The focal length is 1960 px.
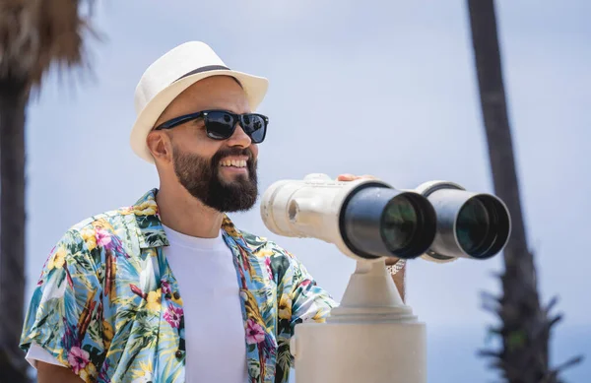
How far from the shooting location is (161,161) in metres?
7.05

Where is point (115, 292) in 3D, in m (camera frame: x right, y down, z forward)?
(-0.57, 0.32, 6.17)

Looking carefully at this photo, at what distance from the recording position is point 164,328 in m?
6.19

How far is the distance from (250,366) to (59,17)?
21166 millimetres

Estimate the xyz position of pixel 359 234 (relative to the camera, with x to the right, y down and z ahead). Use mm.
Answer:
(147, 101, 4549)

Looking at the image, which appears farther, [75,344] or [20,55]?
[20,55]

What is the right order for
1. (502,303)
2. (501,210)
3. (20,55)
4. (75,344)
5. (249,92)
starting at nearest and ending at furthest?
(501,210) < (75,344) < (249,92) < (502,303) < (20,55)

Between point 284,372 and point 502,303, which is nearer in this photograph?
point 284,372

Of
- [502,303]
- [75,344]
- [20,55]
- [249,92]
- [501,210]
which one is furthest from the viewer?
[20,55]

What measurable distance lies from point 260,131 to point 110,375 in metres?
1.17

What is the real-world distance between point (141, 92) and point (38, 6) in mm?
20127

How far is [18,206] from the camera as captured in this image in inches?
1091

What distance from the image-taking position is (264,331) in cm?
663

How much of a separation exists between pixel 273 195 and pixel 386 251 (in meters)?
0.92

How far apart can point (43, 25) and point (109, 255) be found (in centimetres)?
2130

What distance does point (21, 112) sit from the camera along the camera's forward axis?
2790 centimetres

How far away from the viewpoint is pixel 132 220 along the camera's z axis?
6626mm

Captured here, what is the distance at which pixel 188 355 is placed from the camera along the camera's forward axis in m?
6.28

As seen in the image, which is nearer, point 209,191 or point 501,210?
point 501,210

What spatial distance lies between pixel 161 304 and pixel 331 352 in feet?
5.02

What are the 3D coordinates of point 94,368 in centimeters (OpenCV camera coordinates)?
(-62, 55, 604)

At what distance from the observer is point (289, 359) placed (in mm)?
6951

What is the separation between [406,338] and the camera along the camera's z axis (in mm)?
4823
